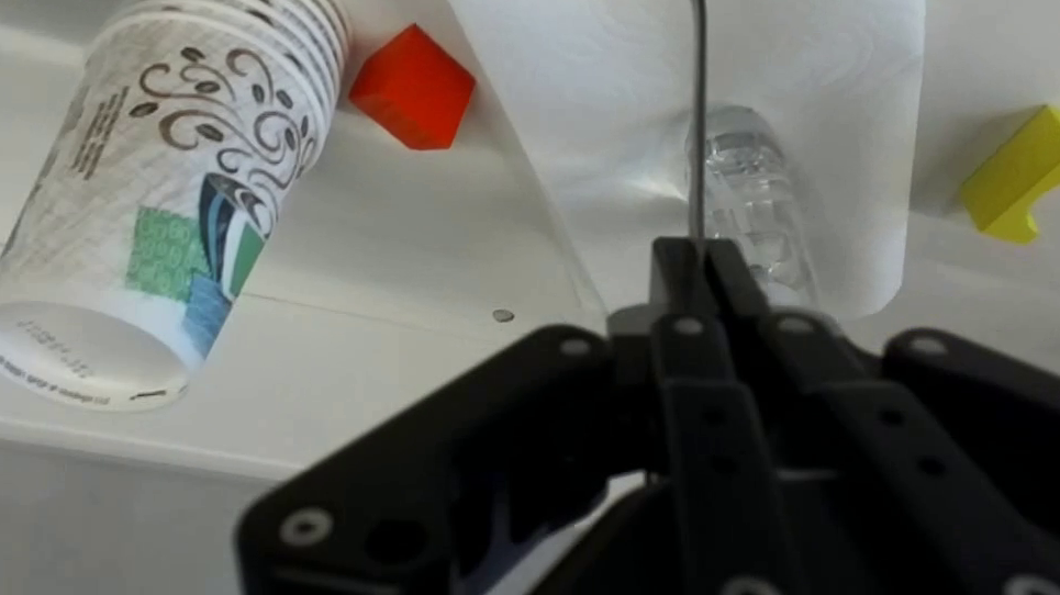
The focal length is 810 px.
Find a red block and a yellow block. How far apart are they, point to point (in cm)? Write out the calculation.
Red block: at (414, 89), depth ≈ 34.3 cm
Yellow block: at (1039, 171), depth ≈ 36.7 cm
Gap in the image plane ≈ 28.2 cm
Depth gap = 36.7 − 34.3 = 2.4 cm
Straight-line distance = √(gap in the image plane² + depth gap²) = √(28.2² + 2.4²) = 28.3 cm
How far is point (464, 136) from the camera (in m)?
0.40
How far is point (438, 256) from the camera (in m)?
0.47
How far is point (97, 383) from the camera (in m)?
0.26
